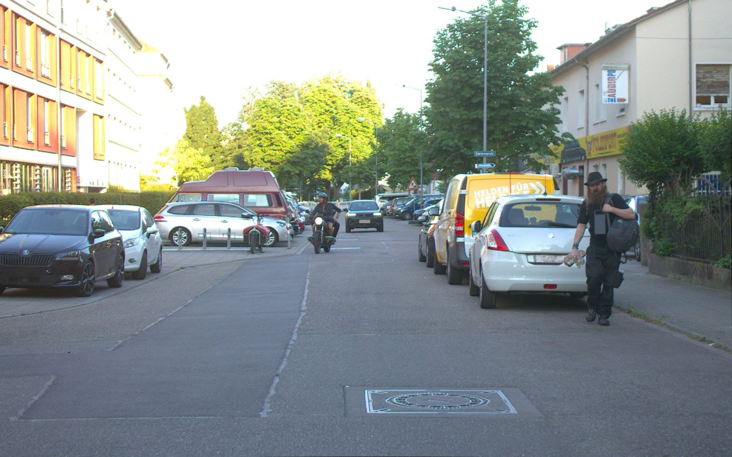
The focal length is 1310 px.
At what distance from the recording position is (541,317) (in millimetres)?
15681

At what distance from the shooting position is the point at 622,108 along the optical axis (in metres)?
53.8

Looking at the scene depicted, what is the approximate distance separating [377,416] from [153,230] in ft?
60.0

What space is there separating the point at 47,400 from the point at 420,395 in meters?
2.68

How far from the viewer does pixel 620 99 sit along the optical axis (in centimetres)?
4990

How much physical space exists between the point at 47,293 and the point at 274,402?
1306 cm

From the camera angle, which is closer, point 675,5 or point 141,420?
point 141,420

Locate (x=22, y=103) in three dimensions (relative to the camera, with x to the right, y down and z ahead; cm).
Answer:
(-1573, -553, 6028)

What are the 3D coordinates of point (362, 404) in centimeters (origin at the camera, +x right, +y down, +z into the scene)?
(-1, 124, 905)

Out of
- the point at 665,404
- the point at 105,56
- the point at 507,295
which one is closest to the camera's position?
the point at 665,404

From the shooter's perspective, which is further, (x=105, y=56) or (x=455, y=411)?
(x=105, y=56)

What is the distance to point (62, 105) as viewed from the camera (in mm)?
68598

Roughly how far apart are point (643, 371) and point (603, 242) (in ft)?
13.2

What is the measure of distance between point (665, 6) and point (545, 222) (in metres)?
34.7

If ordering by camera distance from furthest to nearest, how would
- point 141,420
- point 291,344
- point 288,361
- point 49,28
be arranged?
point 49,28
point 291,344
point 288,361
point 141,420

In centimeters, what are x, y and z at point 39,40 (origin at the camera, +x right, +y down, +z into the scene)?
(-1604, -901, 6470)

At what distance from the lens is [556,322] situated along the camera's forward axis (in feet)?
49.5

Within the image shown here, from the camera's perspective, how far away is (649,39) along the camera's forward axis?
48790 mm

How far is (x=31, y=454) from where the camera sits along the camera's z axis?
733 cm

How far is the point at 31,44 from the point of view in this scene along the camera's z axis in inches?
2457

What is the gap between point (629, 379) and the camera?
10.2 m

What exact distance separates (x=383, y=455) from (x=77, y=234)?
14.6 meters

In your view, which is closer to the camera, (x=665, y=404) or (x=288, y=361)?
(x=665, y=404)
